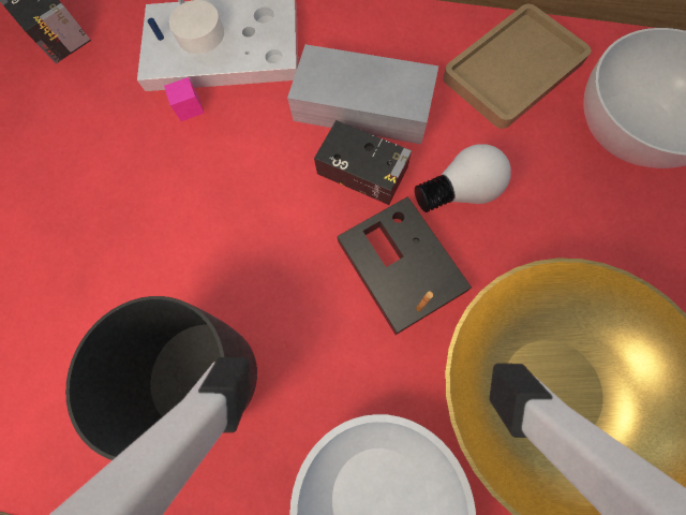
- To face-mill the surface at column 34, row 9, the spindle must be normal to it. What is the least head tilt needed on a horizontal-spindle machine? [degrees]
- 90°
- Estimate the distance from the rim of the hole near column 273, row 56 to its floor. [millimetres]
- 7 millimeters
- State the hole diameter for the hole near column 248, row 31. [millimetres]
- 14 millimeters
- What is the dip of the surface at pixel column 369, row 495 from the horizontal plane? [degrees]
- 0°
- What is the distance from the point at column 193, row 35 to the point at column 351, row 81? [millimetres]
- 166 millimeters
